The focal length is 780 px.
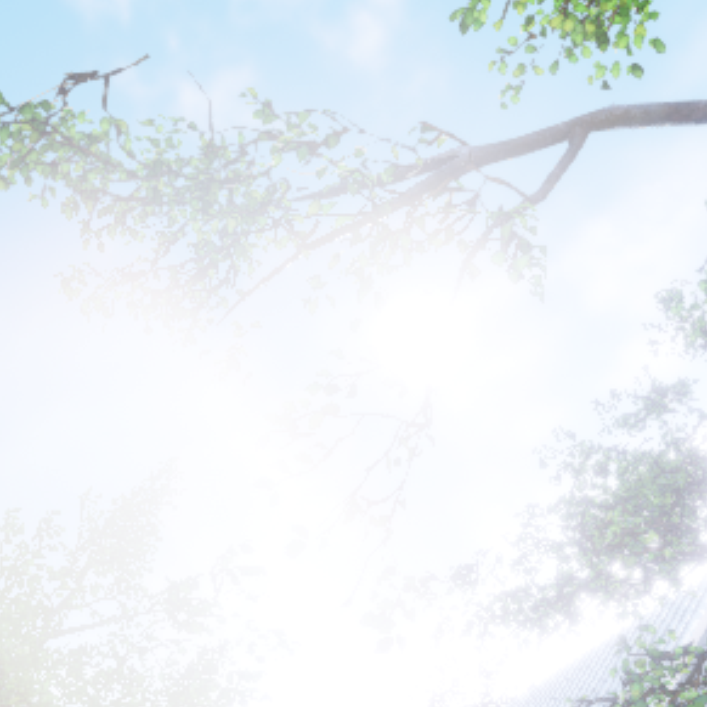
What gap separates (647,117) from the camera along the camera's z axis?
793cm

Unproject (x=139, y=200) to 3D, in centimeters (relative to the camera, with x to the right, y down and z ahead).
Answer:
(-245, -163, 887)

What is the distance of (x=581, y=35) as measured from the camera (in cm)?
861

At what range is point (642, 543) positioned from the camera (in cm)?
1024

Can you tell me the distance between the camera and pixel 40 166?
26.6ft

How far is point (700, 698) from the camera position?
510 centimetres

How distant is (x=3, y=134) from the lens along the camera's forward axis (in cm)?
761

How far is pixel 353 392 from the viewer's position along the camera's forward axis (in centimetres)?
608

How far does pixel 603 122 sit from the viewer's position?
798 centimetres

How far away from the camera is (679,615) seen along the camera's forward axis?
681 inches

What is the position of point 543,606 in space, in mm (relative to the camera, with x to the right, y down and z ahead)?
(2660, 3700, 11040)
